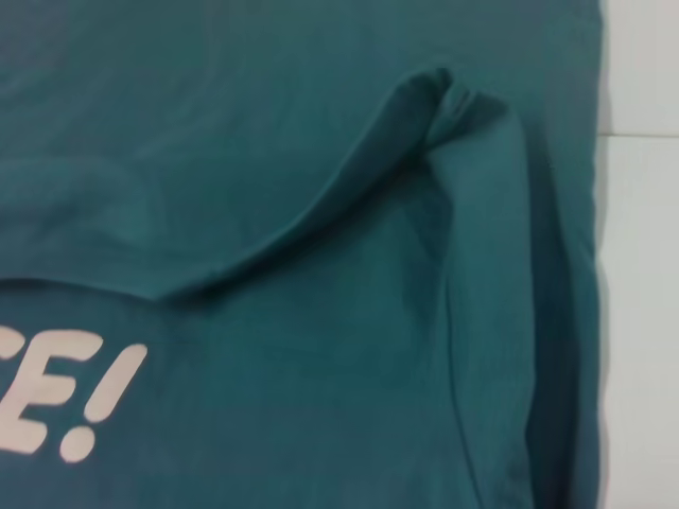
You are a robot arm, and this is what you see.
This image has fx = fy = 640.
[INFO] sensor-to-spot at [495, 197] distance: 27.4 cm.
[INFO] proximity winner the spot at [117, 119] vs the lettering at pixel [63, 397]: The lettering at pixel [63, 397].
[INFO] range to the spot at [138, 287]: 29.4 cm.
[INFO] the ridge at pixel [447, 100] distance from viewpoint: 29.0 cm.
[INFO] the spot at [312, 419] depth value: 23.6 cm.
